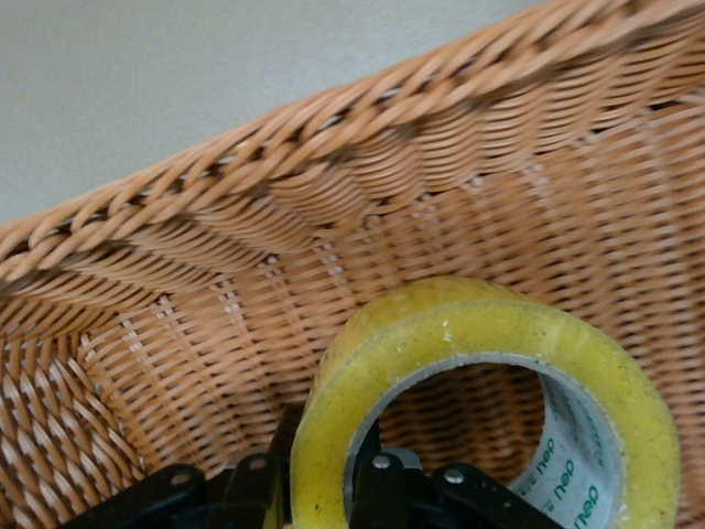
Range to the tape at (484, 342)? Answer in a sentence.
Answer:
Relative to the camera, the tape at (484, 342) sits at a depth of 10.9cm.
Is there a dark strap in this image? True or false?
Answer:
false
